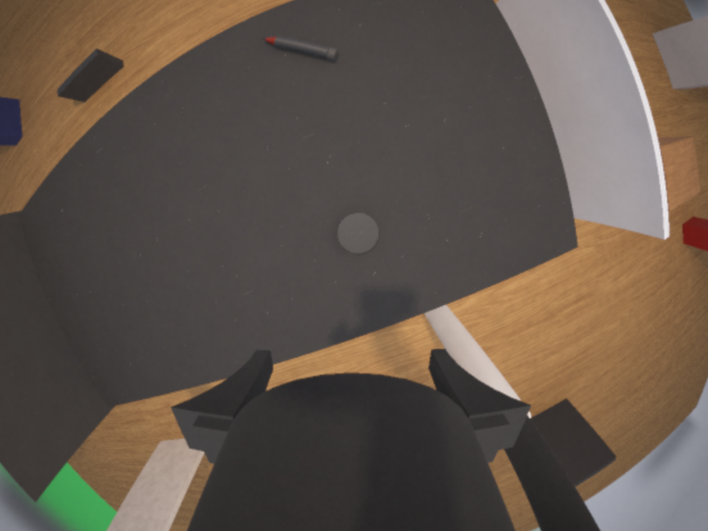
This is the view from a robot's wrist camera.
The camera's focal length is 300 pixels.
[request] Which sits in front relative to the camera, the spot at pixel (x=181, y=280) or the marker located at (x=303, y=46)?
[reply] marker located at (x=303, y=46)
[request] What depth would a depth sensor at the camera report for the cap located at (x=358, y=232)? Report lengths in cm.
[reply] 39.4
[request] Can you tell how far the spot at pixel (x=623, y=261) is from the camera? Report lengths in cm.
[reply] 136.8
